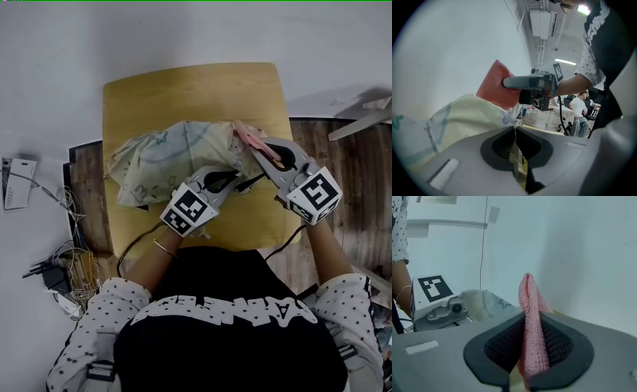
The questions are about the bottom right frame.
Input: Estimate the distance that separates the cloth at (x=531, y=322) and the spot at (x=587, y=311).
Output: 38.2 cm.
Input: Which sits in front relative to the camera, the spot at (x=492, y=252) or the cloth at (x=531, y=322)?
Output: The cloth at (x=531, y=322).
Input: What's the depth to the spot at (x=587, y=311)?
Output: 36.8 cm.
